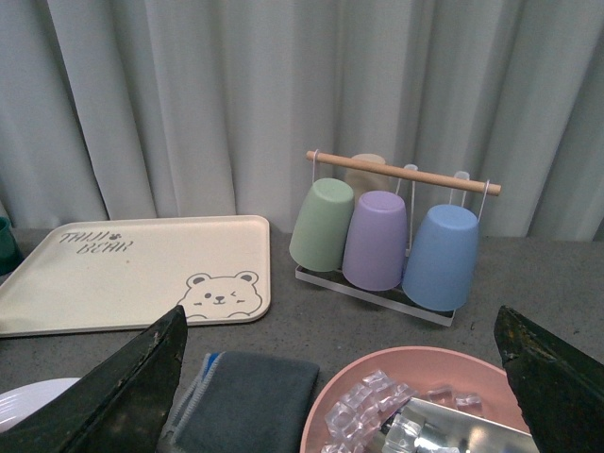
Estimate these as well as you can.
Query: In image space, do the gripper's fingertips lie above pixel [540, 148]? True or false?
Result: false
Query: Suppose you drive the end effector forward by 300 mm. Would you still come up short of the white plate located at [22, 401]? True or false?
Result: false
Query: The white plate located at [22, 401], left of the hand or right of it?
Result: left
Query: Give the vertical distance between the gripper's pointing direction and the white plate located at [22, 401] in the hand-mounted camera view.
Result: 254 mm down
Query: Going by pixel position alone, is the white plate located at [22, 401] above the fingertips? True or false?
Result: false
